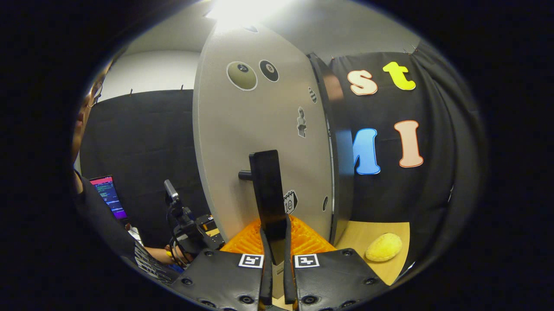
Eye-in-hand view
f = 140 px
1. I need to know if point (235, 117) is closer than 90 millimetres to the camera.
no
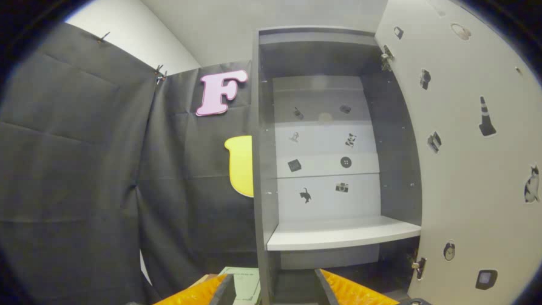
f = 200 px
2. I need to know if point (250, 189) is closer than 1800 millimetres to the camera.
yes
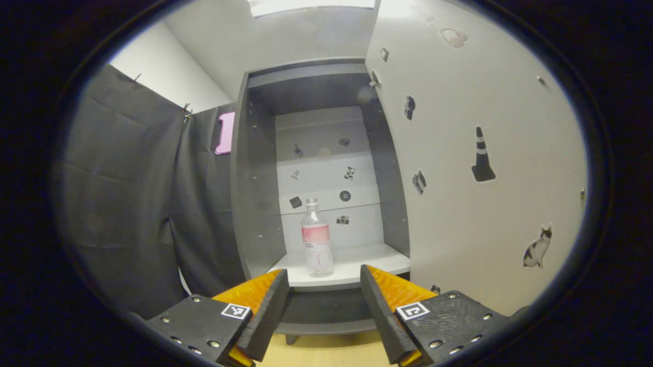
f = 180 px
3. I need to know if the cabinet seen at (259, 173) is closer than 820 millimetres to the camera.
yes
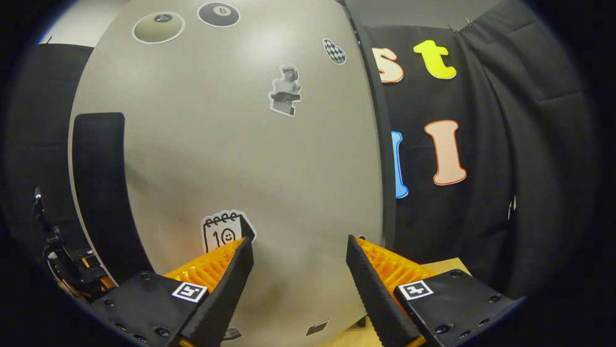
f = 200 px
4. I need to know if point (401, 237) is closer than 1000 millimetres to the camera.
yes
